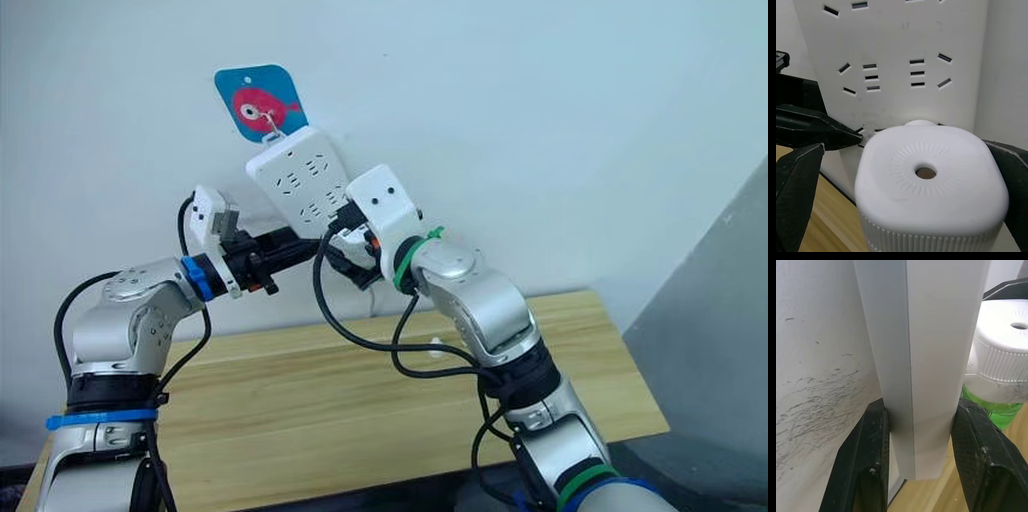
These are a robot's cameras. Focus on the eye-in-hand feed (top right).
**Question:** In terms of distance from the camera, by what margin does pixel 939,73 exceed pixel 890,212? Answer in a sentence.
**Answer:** Subtracting the depth of pixel 890,212 from that of pixel 939,73 gives 3.9 cm.

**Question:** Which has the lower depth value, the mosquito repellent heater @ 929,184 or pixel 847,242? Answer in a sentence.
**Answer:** Between the mosquito repellent heater @ 929,184 and pixel 847,242, the one that comes first in depth is the mosquito repellent heater @ 929,184.

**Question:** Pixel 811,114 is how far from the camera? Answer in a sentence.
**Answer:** In camera coordinates, pixel 811,114 has a depth of 12.3 cm.

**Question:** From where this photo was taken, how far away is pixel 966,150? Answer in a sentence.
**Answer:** In this image, the depth of pixel 966,150 is roughly 8.6 cm.

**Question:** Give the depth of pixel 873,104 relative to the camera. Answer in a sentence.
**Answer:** The depth of pixel 873,104 is 12.0 cm.

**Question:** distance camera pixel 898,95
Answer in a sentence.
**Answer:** The camera sees pixel 898,95 at a depth of 11.5 cm.

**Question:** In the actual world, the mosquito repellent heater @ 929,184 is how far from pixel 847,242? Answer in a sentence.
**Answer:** The actual distance between the mosquito repellent heater @ 929,184 and pixel 847,242 is close to 30.9 cm.

